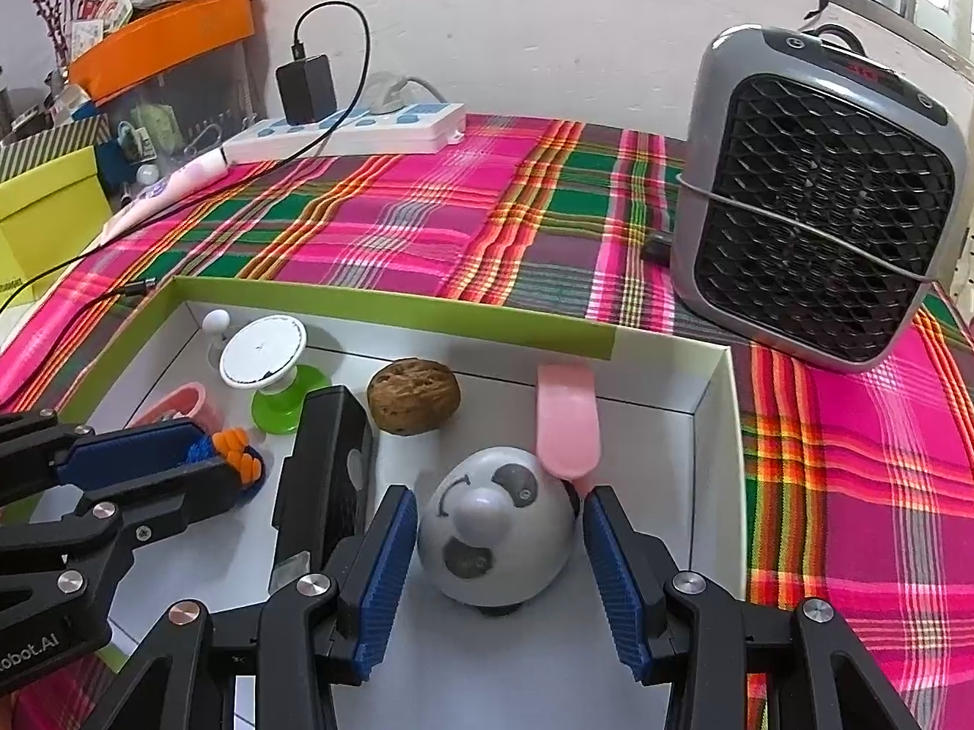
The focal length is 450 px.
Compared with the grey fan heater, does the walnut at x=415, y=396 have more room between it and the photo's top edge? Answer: yes
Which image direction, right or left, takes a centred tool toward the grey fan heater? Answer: right
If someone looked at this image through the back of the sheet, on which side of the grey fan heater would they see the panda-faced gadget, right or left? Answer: right
